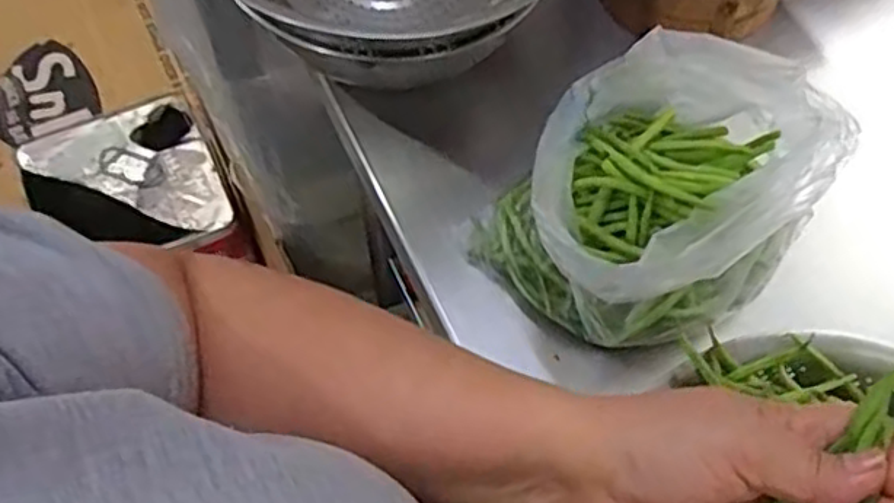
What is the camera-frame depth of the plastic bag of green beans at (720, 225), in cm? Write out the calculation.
Opposite edges: (761, 50), (571, 336)
Actual size parallel to the image plane ≈ 19.4 cm
Size in the image = √((761 - 571)² + (336 - 50)²) = 343 px
Focal length ≈ 820 px
Depth = focal length × actual size / size in the image = 820 × 19.4 / 343 = 46.4 cm
